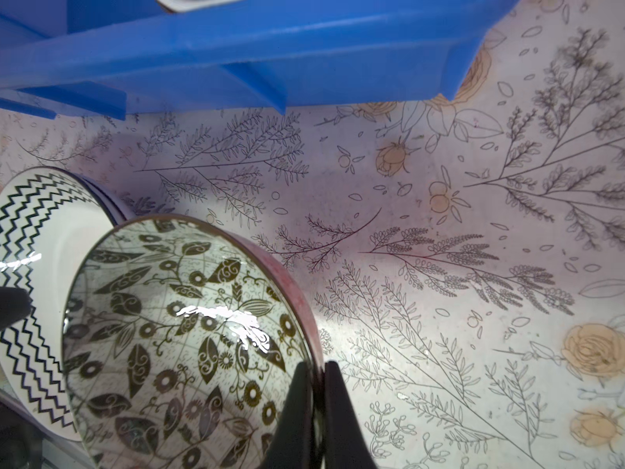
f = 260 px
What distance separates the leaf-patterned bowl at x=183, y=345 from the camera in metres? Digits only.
0.148
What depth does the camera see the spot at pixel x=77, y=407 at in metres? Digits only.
0.117
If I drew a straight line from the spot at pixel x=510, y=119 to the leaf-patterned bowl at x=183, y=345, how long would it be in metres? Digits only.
0.213
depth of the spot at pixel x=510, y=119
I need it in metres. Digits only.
0.139
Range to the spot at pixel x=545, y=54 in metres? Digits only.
0.131
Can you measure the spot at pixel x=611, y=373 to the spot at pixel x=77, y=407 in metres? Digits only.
0.256
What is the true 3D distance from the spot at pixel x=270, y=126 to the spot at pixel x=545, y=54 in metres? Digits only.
0.163
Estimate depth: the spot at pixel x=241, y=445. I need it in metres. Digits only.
0.129
